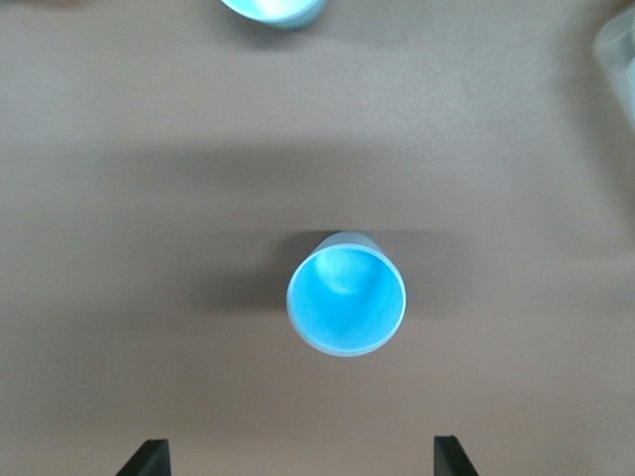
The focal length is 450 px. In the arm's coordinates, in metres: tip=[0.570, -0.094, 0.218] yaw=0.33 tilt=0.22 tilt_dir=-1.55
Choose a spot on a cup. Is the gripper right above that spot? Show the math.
Cup: pixel (347, 298)
Spot straight below the gripper: (334, 269)
Gap right in the image ≈ 0.010 m
Gap up in the image ≈ -0.023 m
Image right, in the arm's axes = (cos(yaw), sin(yaw)) = (cos(0.33), sin(0.33)) = (0.946, 0.324)
Image up, in the arm's axes = (-sin(yaw), cos(yaw)) = (-0.324, 0.946)
Move = gap right × image right + gap up × image up = 0.010 × (0.946, 0.324) + (-0.023) × (-0.324, 0.946) = (0.017, -0.019) m
Goal = tip + move = (0.570, -0.094) + (0.017, -0.019) = (0.587, -0.113) m
Distance to move = √(0.017² + (-0.019)²) = 0.025 m
Lined up (within 0.02 m)? 0.025 ≥ 0.02, so no
